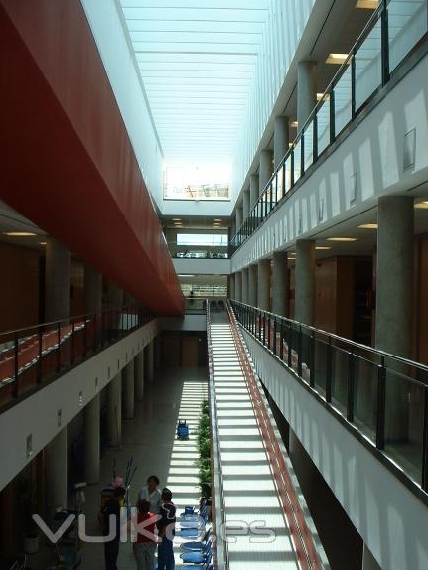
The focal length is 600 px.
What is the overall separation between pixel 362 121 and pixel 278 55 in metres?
8.22

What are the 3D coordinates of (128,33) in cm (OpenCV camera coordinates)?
(-257, -758, 1812)

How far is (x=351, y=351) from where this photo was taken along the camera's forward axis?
223 inches

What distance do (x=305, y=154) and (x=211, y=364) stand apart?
7029mm

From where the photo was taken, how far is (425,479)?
148 inches

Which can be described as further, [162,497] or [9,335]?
[162,497]

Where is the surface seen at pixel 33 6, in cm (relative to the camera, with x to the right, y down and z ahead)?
(-106, -164, 355)

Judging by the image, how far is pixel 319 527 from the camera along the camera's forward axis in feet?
34.9

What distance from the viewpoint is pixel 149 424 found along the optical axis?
66.0ft

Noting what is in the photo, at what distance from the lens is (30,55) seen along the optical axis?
3.59 metres

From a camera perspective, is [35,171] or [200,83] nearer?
[35,171]

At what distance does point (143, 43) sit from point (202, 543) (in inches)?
603

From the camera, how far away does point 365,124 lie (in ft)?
19.3

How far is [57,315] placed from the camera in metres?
13.2

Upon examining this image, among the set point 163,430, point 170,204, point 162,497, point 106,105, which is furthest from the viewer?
point 170,204

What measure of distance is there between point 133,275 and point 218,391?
3247mm

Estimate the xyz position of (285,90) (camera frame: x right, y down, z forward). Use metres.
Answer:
(1.52, -4.14, 12.83)

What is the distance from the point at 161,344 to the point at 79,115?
3140 cm

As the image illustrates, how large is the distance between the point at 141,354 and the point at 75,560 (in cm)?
1533

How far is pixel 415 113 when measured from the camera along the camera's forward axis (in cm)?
455

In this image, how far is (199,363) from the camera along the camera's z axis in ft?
118

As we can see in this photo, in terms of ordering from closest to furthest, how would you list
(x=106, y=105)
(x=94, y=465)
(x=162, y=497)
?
(x=106, y=105) < (x=162, y=497) < (x=94, y=465)

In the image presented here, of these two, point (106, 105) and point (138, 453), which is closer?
point (106, 105)
